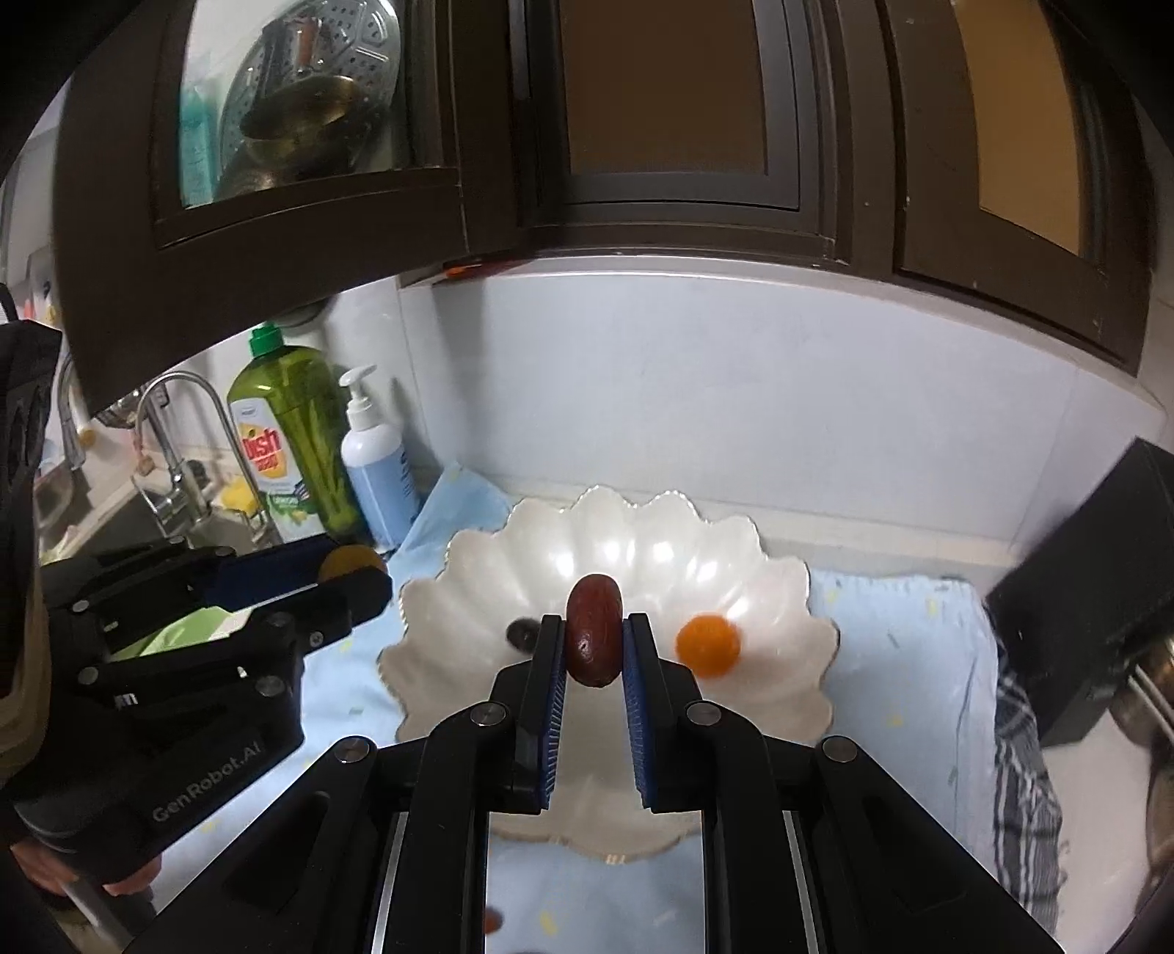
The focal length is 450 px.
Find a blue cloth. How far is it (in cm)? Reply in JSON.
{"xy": [910, 677], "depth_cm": 26.0}
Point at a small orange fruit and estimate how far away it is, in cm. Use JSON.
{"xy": [706, 641], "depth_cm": 28.1}
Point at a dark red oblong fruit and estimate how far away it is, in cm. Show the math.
Pixel: (593, 641)
Edge pixels: (593, 574), (593, 687)
Size in pixels = 687 − 574 = 113 px
True size ≈ 3.1 cm
Depth = focal length × true size ÷ size in pixels = 450 × 3.1 ÷ 113 = 12.3 cm
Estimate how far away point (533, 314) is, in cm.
32.1
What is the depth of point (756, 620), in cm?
29.9
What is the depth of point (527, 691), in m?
0.086
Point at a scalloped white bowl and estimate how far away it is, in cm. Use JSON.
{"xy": [674, 564], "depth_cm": 35.6}
